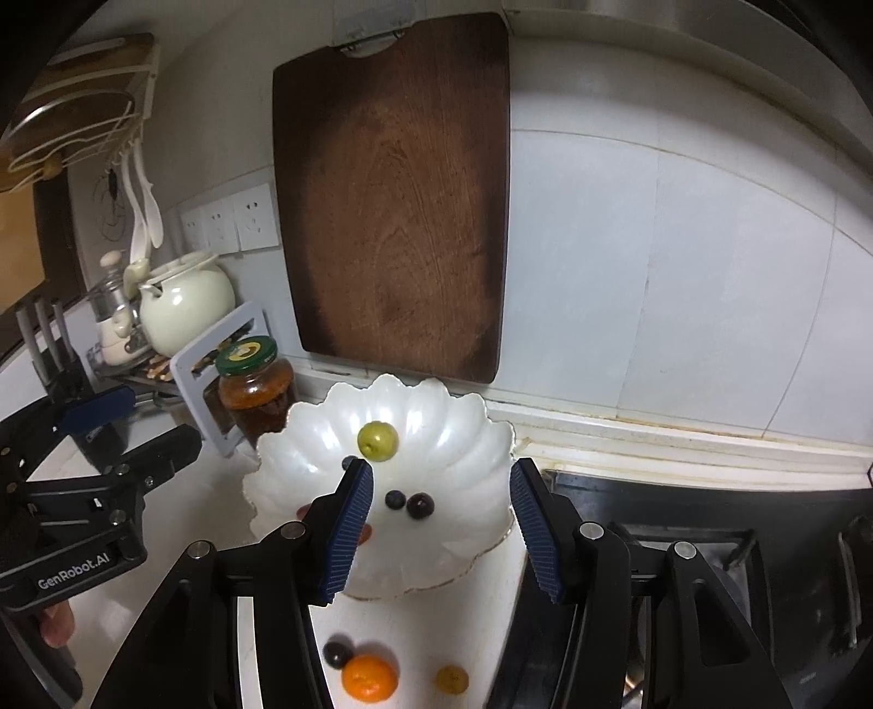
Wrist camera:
gripper opening for the green fruit: 4.8 cm
the green fruit depth value: 36.8 cm
the white scalloped bowl distance from viewpoint: 39.0 cm
